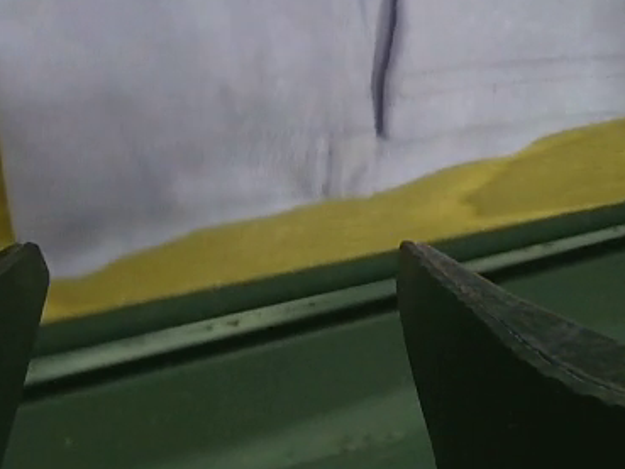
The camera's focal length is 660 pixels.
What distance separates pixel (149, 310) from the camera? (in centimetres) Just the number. 20.1
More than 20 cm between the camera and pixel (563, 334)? no
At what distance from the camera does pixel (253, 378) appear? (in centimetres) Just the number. 23.2
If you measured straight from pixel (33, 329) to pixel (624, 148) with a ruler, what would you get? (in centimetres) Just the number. 22.5
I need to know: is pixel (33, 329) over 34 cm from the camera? no
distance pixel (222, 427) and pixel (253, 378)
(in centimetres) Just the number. 2.2
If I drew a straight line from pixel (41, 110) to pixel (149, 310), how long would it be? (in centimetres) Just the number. 7.2
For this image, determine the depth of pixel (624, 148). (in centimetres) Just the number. 26.4
